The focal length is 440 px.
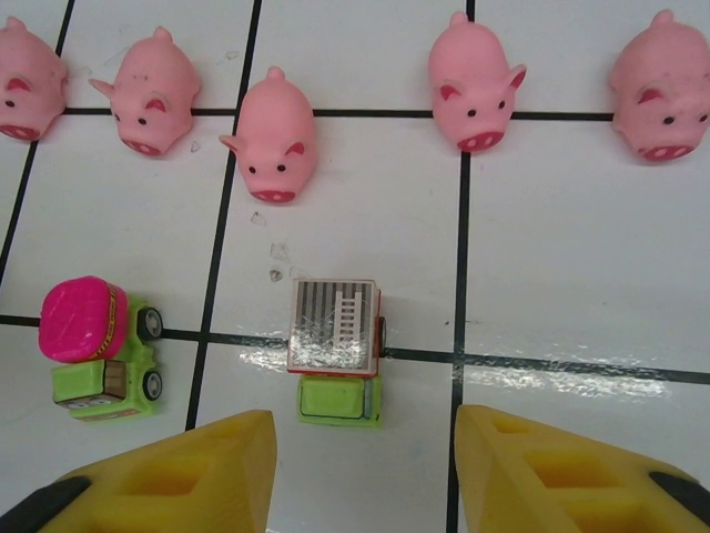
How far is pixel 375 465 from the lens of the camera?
0.515ft

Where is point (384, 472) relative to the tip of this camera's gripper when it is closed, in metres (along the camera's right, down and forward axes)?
(0.009, 0.038, 0.063)

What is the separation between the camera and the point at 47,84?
19.4 cm

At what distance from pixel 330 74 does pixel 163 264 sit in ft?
0.362

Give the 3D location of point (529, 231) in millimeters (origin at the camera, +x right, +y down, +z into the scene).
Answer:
(68, -15, 169)

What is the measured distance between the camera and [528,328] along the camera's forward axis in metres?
0.161

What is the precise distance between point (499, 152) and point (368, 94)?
0.201 ft

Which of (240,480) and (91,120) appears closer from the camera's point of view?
(240,480)

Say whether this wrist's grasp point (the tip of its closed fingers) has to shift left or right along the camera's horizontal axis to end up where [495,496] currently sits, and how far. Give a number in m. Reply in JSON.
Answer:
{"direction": "right", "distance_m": 0.020}

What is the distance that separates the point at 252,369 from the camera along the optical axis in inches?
6.69

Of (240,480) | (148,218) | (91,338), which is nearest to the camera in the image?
(240,480)

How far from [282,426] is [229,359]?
0.034m

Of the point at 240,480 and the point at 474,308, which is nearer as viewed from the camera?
the point at 240,480

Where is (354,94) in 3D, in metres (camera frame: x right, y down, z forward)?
(0.000, -0.077, 0.191)

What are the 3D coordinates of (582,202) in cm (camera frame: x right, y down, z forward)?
(8.9, -2.7, 16.9)

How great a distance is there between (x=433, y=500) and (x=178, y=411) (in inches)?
3.98

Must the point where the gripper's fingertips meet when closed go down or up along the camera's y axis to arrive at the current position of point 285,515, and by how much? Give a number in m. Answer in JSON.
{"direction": "down", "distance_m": 0.054}

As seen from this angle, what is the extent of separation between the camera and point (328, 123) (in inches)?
7.47

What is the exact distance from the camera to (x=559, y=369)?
0.157 metres

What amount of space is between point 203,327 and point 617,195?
0.560ft

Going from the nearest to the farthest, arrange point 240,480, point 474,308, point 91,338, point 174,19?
1. point 240,480
2. point 91,338
3. point 474,308
4. point 174,19

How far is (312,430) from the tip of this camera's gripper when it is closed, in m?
0.076

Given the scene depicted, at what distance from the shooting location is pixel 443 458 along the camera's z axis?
0.509ft

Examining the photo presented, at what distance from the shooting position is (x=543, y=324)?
16.1 centimetres

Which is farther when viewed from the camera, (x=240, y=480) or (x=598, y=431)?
(x=598, y=431)

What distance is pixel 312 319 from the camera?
0.440ft

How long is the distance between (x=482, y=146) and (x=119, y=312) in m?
0.149
